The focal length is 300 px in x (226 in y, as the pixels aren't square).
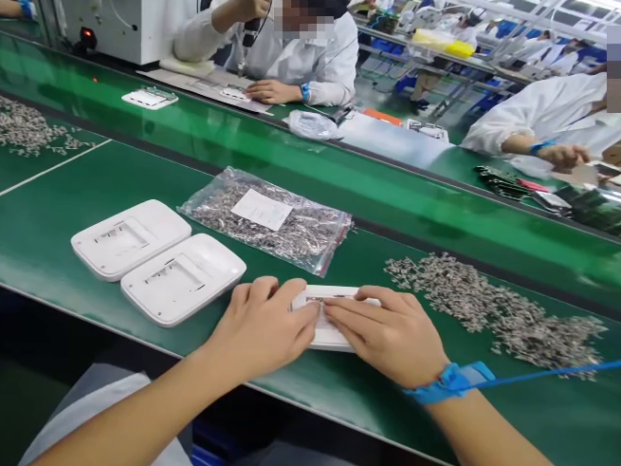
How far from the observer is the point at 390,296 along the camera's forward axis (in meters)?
0.344

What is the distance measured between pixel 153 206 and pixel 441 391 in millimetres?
399

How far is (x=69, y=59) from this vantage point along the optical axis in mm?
669

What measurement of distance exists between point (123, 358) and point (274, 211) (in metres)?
0.380

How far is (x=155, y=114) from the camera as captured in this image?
35.26 inches

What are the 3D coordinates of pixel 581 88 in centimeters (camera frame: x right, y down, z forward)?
(79.9, -58.2, 108.4)

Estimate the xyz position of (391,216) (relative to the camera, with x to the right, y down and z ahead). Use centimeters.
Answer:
(34.9, -10.2, 145.4)

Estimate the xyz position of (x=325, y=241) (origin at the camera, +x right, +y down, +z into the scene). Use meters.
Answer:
(0.020, 0.017, 0.478)

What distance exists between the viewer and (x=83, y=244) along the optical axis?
310 millimetres

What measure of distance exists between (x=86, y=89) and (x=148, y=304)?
0.953 m

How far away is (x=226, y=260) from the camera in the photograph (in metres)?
0.349

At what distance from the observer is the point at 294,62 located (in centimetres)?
94.2

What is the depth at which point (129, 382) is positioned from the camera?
380 mm

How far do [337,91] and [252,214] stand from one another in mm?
803

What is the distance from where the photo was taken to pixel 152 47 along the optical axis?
2.270 ft

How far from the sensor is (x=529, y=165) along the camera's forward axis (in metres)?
1.214

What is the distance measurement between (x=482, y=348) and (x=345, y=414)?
0.242m
